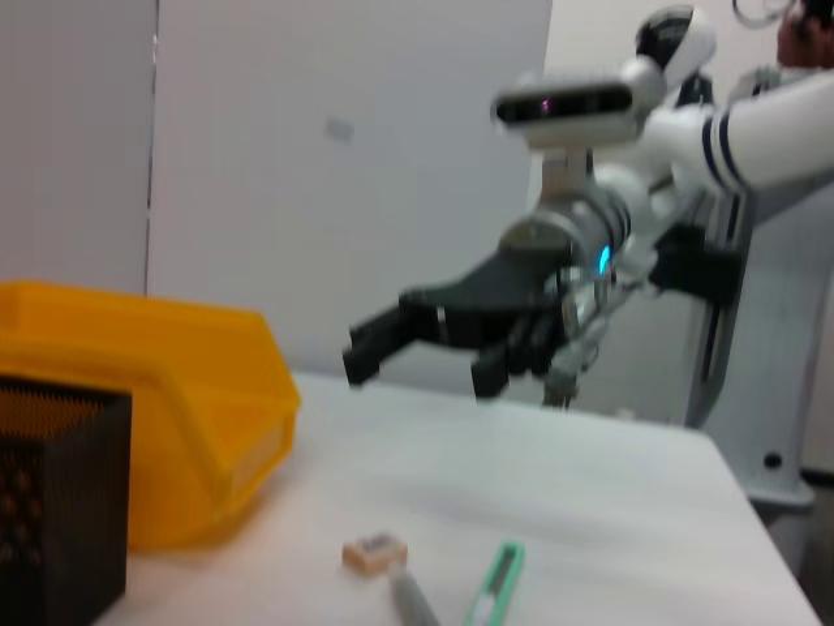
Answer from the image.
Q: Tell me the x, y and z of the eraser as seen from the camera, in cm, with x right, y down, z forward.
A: (-2.0, 13.6, 45.3)
